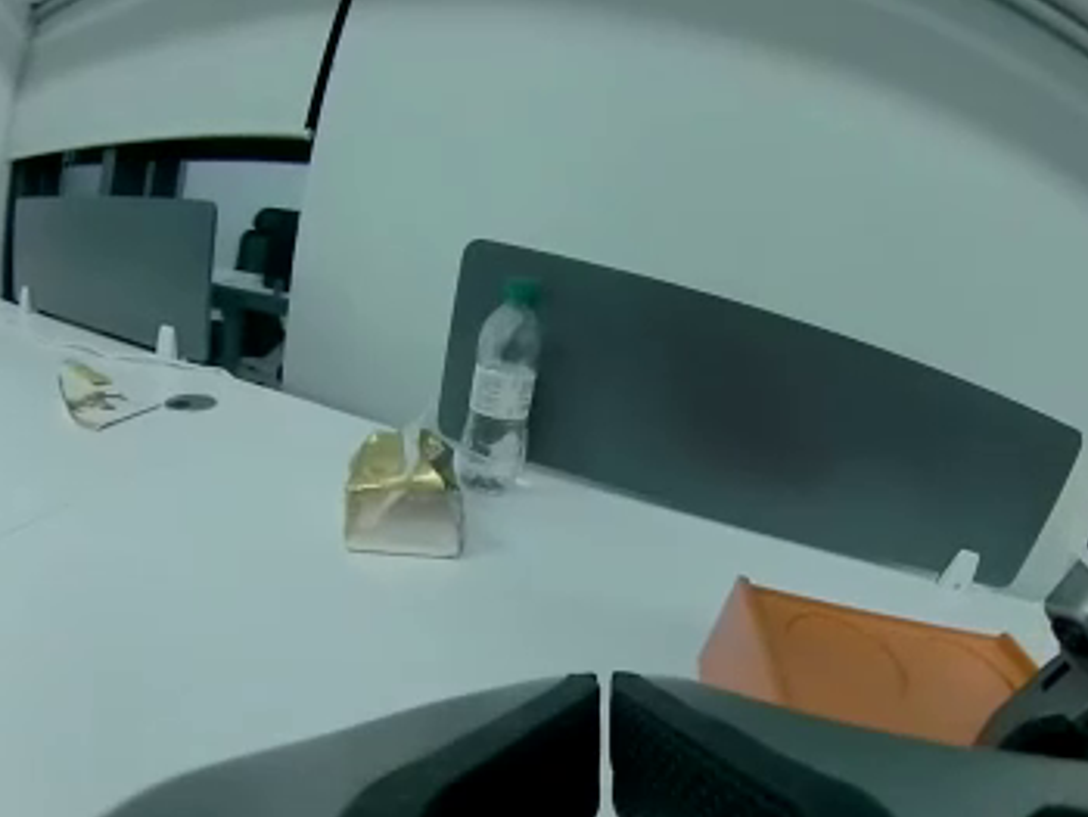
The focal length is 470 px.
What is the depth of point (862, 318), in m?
0.686
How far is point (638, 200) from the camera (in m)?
0.690
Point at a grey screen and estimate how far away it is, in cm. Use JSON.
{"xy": [812, 417], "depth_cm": 49.1}
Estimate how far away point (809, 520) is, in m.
0.532
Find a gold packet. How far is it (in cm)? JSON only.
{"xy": [408, 498], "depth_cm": 34.4}
